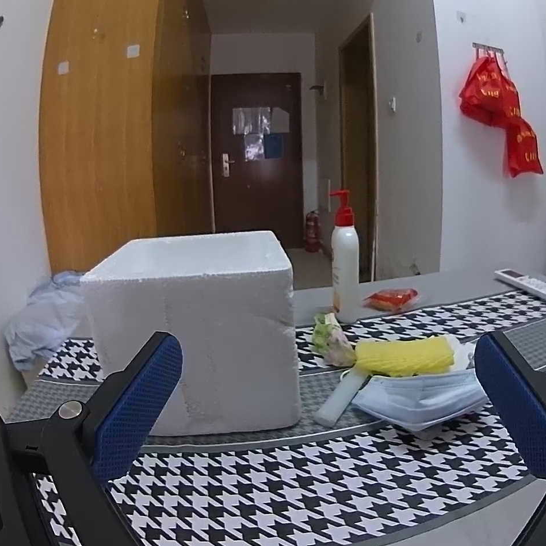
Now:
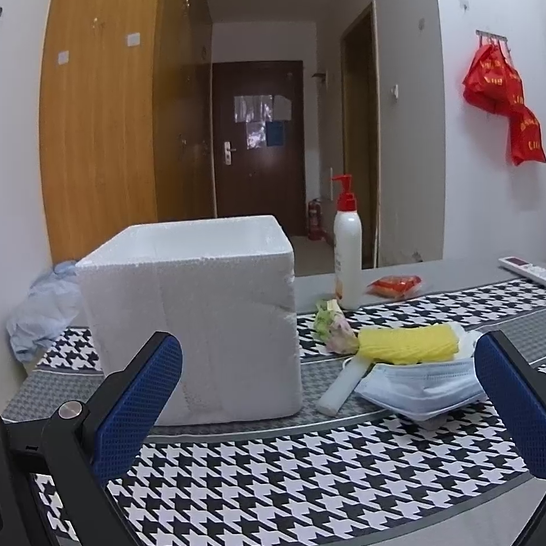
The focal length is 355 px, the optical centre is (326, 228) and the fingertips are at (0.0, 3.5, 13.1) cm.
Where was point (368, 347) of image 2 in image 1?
[365, 359]
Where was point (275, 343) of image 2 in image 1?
[274, 355]
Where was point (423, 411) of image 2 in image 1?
[419, 422]
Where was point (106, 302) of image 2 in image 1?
[108, 313]
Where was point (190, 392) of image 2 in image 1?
[191, 401]
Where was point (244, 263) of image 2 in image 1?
[245, 278]
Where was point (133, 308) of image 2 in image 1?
[135, 318]
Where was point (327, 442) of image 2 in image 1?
[325, 452]
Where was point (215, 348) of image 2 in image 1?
[216, 359]
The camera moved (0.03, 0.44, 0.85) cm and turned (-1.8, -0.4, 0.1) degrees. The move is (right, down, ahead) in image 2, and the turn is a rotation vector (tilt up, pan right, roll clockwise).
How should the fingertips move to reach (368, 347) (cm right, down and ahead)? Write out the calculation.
Match in image 1: (365, 359)
Lens distortion: small
With the camera's turn undone = (365, 359) rotated by (1.8, 0.4, -0.1) degrees = (367, 346)
Parallax in x = 367 - 368 = -1 px, too small to triangulate
Depth ≈ 36.5 cm
Right of the camera ≈ 4.5 cm
Down from the camera ≈ 12.8 cm
Offset = (right, down, depth) - fingertips = (4.5, 12.8, 36.5) - (0.0, 3.5, 13.1) = (4.5, 9.3, 23.4) cm
If I closed now, would that point be between the fingertips? no
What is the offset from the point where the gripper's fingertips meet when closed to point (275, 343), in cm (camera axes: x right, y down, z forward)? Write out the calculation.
Match in image 1: (274, 355)
Lens distortion: small
With the camera's turn undone = (274, 355) rotated by (1.8, 0.4, -0.1) degrees = (277, 343)
Parallax in x = 277 - 275 = 2 px, too small to triangulate
Depth ≈ 27.4 cm
Right of the camera ≈ -4.1 cm
Down from the camera ≈ 9.2 cm
Offset = (right, down, depth) - fingertips = (-4.1, 9.2, 27.4) - (0.0, 3.5, 13.1) = (-4.1, 5.7, 14.3) cm
If I closed now, would that point be between the fingertips? no
